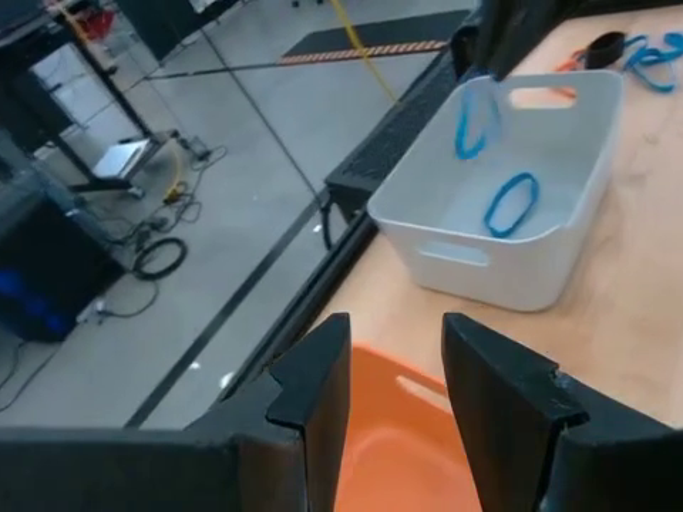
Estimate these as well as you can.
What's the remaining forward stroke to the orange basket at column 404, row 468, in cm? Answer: Estimated 12.6 cm.
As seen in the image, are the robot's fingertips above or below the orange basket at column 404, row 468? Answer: In the image, the robot's fingertips are above the orange basket at column 404, row 468.
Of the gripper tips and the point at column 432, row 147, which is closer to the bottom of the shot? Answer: The gripper tips are nearer the bottom of the shot than the point at column 432, row 147.
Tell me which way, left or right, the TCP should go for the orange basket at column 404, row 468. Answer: Going by the photo, right.
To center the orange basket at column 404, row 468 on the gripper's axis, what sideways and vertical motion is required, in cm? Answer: The gripper should go 1.9 cm to the right and 16.2 cm down.
